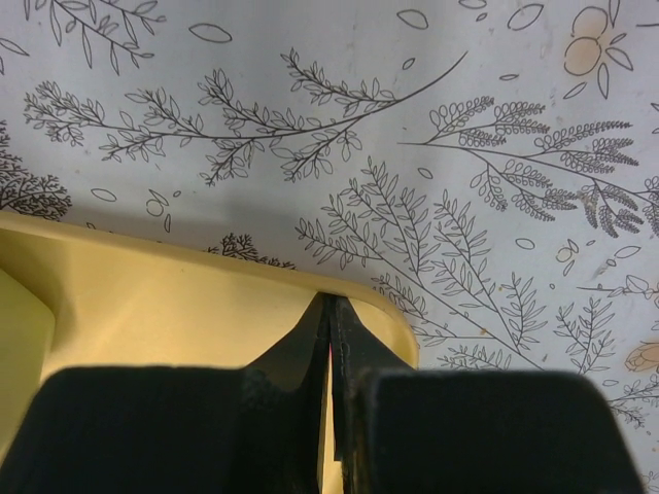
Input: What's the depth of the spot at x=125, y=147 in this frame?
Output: about 12.5 cm
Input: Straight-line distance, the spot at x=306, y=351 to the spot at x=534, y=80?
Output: about 10.2 cm
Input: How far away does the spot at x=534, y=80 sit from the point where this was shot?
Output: about 11.8 cm
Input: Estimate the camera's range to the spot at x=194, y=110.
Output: about 12.0 cm
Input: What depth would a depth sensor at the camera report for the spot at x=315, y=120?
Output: about 12.2 cm
